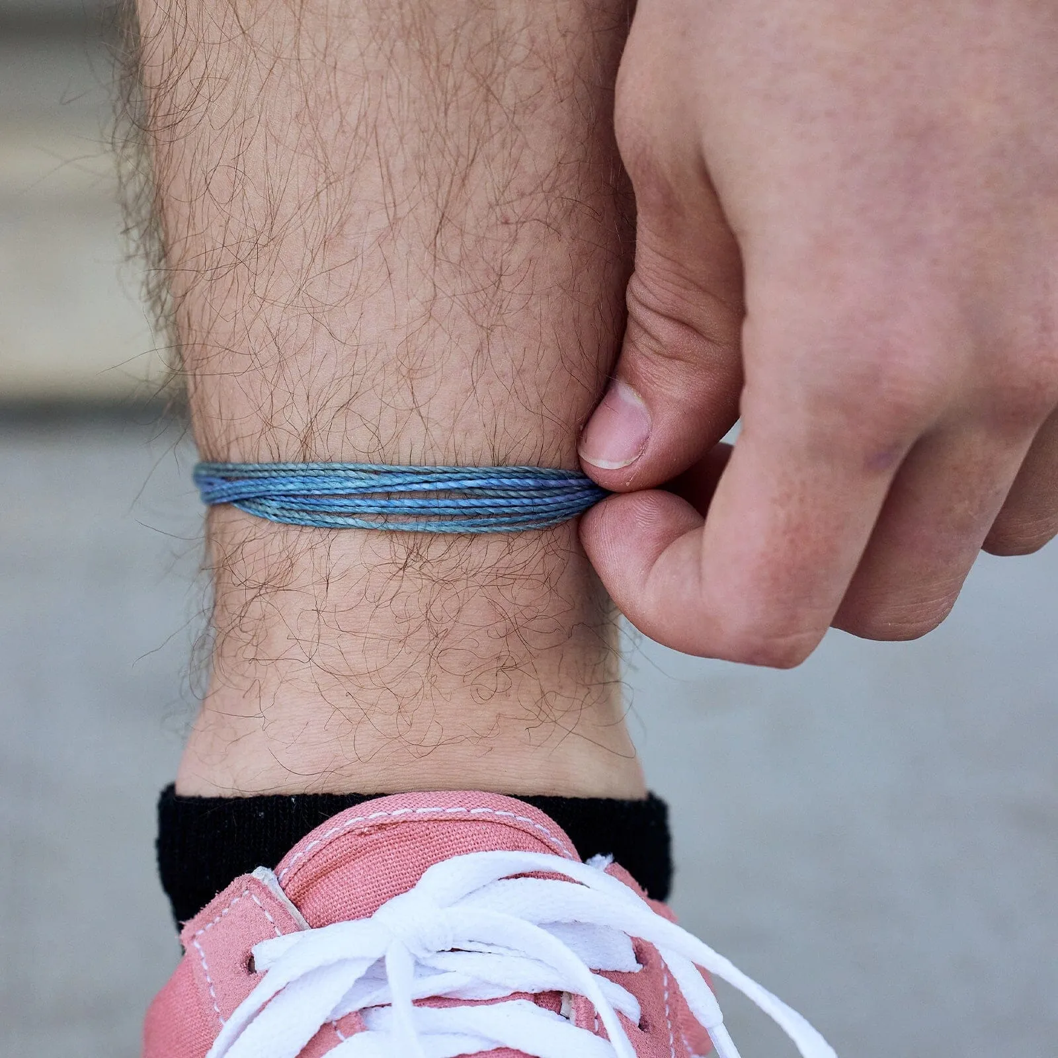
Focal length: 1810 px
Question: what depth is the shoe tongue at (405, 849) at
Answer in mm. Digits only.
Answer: 304

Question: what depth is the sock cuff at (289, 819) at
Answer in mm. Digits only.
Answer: 312

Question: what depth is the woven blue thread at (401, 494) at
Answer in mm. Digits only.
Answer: 306

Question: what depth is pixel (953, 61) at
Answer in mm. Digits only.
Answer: 248

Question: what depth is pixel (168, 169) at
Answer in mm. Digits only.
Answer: 315

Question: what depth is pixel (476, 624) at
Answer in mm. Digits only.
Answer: 315

